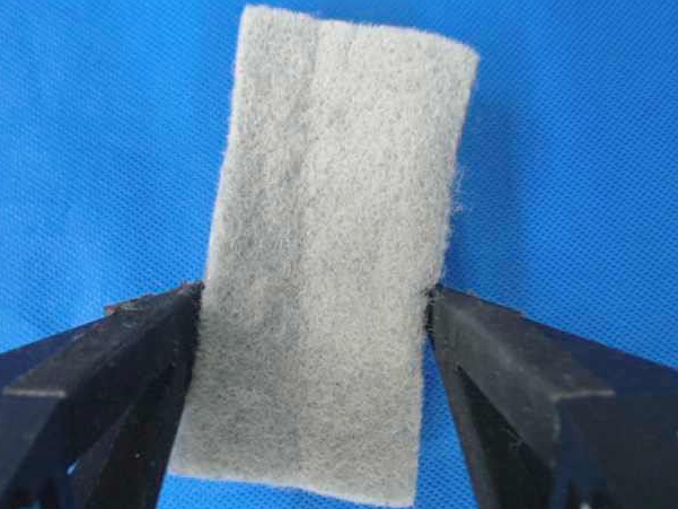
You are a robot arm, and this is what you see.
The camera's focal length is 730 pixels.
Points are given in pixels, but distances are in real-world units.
Kindly provide the distance between the spot at pixel 552,184 and the spot at pixel 170,284.

10cm

farther from camera: the spot at pixel 296,433 than the spot at pixel 170,284?

Nope

Depth of the spot at pixel 209,99 from the viewer?

20cm

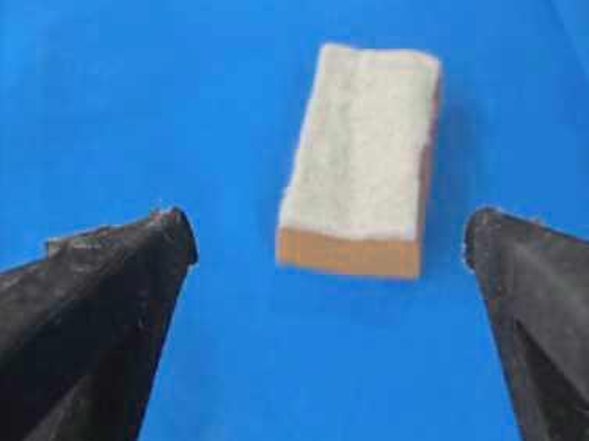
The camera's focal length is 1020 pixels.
Kindly provide the distance between the spot at pixel 228,305 and the spot at pixel 206,33.

16cm

farther from camera: the spot at pixel 137,131 than the spot at pixel 336,364?

Yep

Depth of the spot at pixel 228,305 from the viewer?

41cm

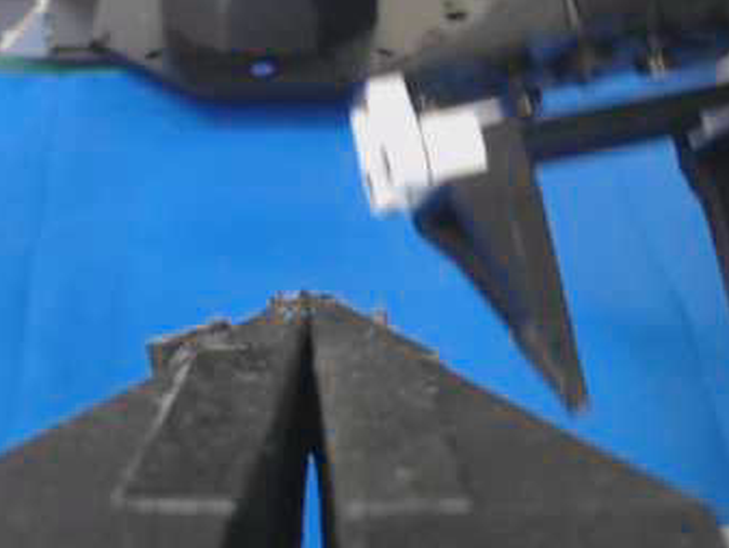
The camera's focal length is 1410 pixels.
Kindly provide the distance between the spot at pixel 20,9 and the spot at pixel 150,460.

80cm

farther from camera: the spot at pixel 725,479 than the spot at pixel 16,536?

Yep

Depth of the spot at pixel 453,187 from the viewer?

38cm

